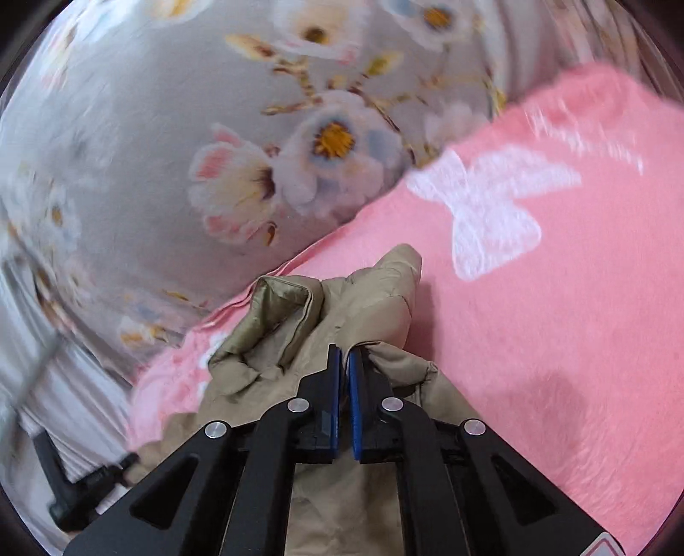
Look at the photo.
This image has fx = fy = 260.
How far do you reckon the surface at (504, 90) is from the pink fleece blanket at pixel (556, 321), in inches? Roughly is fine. 17 inches
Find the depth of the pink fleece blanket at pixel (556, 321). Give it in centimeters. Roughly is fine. 15 centimeters
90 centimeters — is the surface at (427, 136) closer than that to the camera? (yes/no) yes
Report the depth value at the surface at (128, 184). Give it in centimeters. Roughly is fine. 33 centimeters
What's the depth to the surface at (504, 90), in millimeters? 311 millimeters
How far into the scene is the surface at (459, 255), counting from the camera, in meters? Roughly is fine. 0.27 meters
